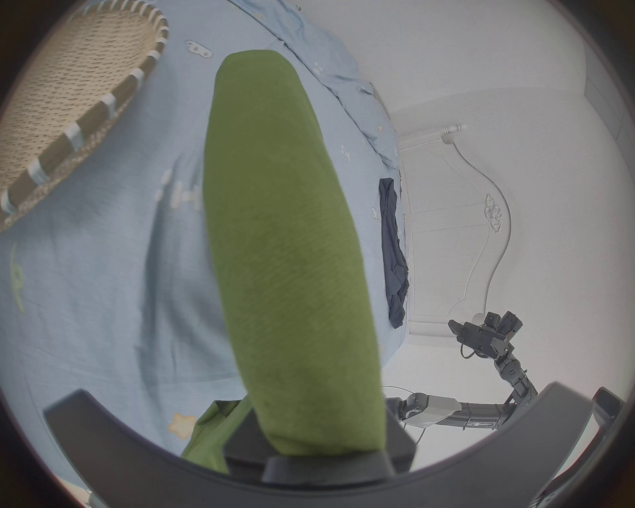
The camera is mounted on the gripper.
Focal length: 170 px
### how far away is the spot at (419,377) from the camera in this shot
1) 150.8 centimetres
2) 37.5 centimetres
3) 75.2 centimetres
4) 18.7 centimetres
3

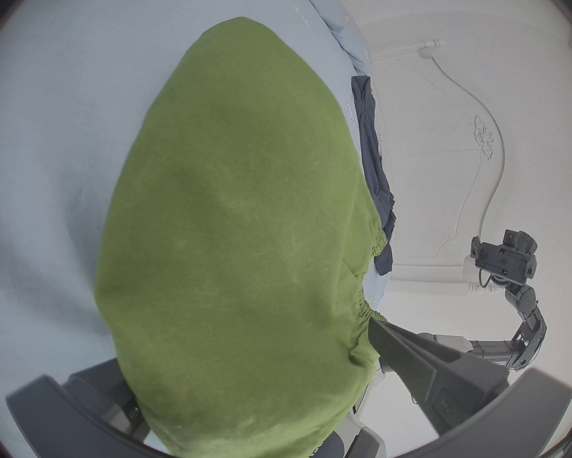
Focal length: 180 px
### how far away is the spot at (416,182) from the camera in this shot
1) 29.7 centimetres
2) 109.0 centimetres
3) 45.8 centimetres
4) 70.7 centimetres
4

